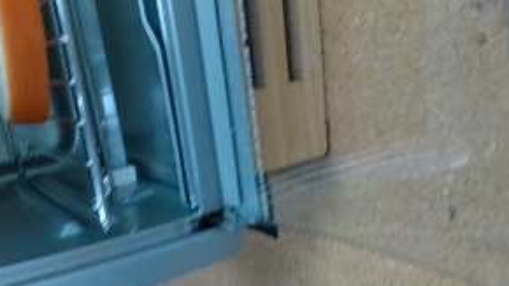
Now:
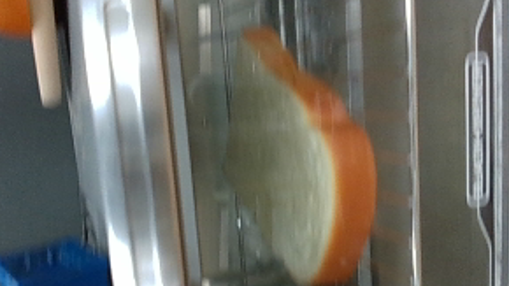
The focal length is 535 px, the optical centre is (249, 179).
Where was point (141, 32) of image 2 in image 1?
out of view
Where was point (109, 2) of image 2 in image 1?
out of view
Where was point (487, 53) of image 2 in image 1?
out of view
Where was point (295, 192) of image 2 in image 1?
out of view
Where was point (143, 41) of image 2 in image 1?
out of view
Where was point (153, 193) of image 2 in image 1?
out of view
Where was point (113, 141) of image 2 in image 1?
out of view
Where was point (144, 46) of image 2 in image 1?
out of view
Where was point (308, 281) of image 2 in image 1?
[7, 112]
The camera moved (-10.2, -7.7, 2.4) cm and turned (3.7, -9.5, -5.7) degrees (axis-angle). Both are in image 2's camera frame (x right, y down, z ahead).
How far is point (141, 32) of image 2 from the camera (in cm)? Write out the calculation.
Match in image 1: out of view, so can't triangulate
Depth by eye ≈ 14.3 cm
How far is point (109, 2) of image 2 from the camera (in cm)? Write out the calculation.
Match in image 1: out of view, so can't triangulate
Depth by eye ≈ 14.2 cm
